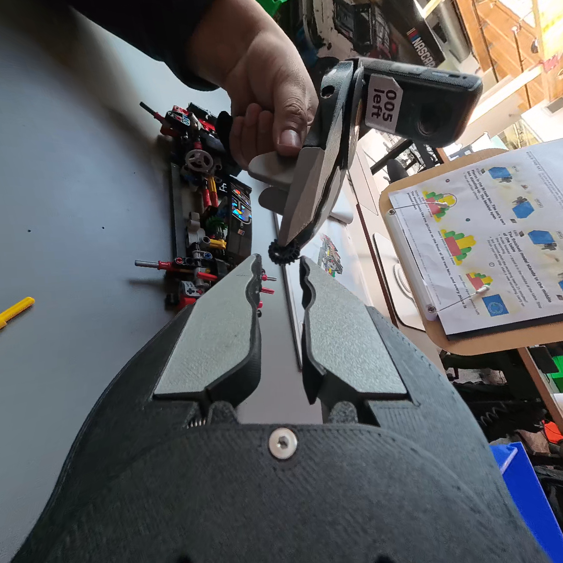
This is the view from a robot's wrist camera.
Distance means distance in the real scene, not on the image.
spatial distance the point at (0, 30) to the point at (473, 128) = 267.8 inches
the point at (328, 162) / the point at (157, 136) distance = 8.0 inches
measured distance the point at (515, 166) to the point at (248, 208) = 19.3 inches
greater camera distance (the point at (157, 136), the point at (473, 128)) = the point at (473, 128)
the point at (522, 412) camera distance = 50.2 inches
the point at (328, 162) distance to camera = 6.2 inches
